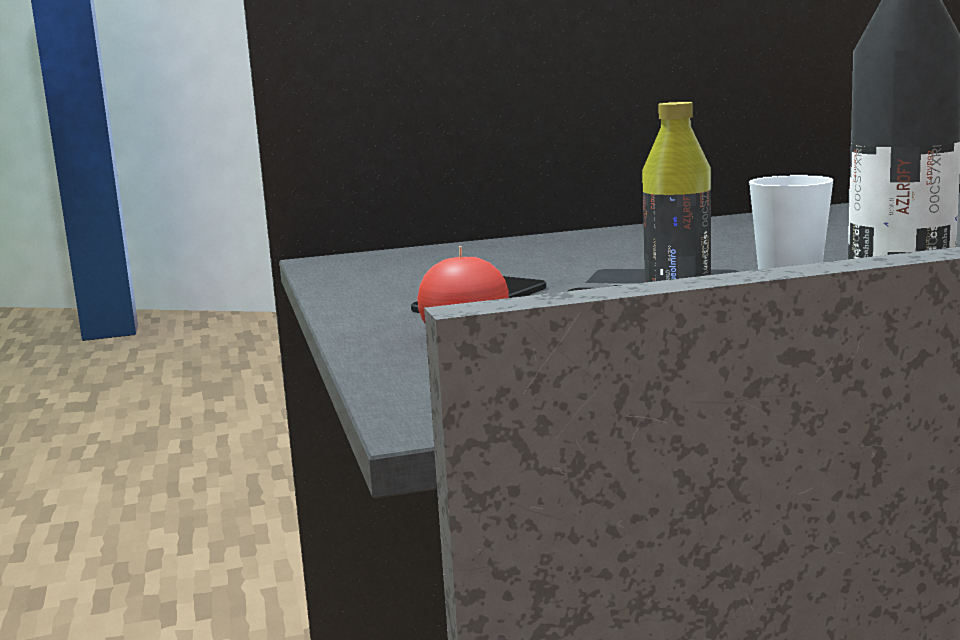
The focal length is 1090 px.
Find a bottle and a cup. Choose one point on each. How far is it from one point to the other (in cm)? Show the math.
Bottle: at (676, 200), depth ≈ 97.9 cm
Cup: at (790, 219), depth ≈ 101.2 cm
Difference across the image ≈ 11.2 cm
Depth difference = 101.2 − 97.9 = 3.3 cm
Total distance = √(difference across the image² + depth difference²) = √(11.2² + 3.3²) = 11.7 cm
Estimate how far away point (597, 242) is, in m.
1.418
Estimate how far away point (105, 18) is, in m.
4.285
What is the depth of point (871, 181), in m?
0.919
